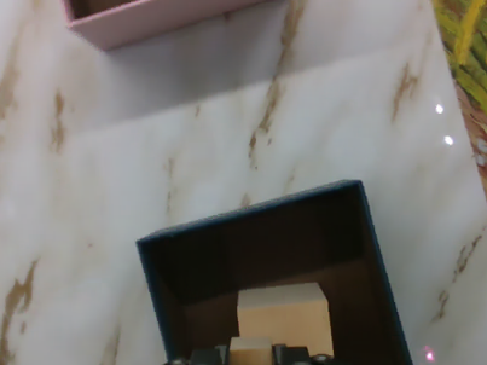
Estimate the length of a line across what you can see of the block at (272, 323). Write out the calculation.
Real size: about 5.7 cm
Edge pixels: (240, 326), (328, 318)
Size in pixels = sqrt((328 - 240)^2 + (326 - 318)^2) = 88 px
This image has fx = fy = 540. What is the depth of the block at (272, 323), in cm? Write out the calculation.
Depth = focal length * real size / size in pixels = 540 * 5.7 / 88 = 35.0 cm
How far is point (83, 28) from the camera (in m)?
0.340
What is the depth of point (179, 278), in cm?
40.6
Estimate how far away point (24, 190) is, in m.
0.406
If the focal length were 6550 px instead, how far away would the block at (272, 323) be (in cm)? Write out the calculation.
Depth = focal length * real size / size in pixels = 6550 * 5.7 / 88 = 424.3 cm
